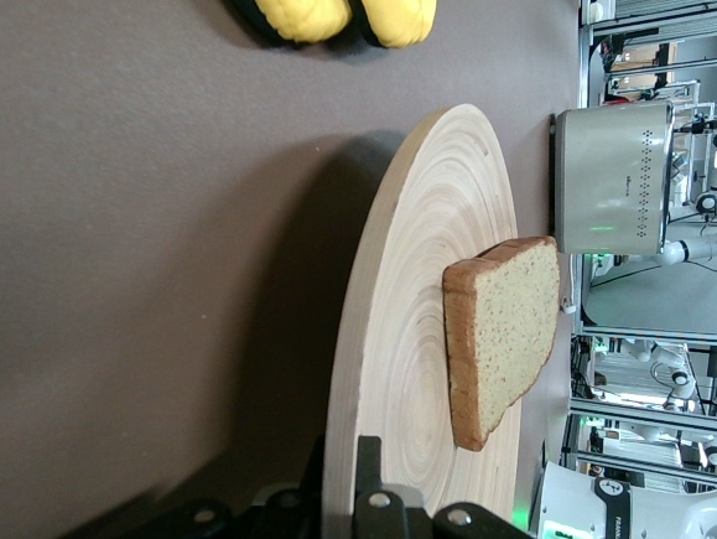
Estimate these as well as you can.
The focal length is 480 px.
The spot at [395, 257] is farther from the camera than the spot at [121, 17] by 2.9 inches.
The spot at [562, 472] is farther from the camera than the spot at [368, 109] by 24.4 inches.
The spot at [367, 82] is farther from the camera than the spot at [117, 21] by 4.1 inches.
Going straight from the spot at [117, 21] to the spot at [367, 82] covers 4.8 inches.
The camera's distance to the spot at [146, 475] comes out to 4.6 inches.
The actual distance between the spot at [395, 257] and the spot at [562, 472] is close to 32.7 inches.
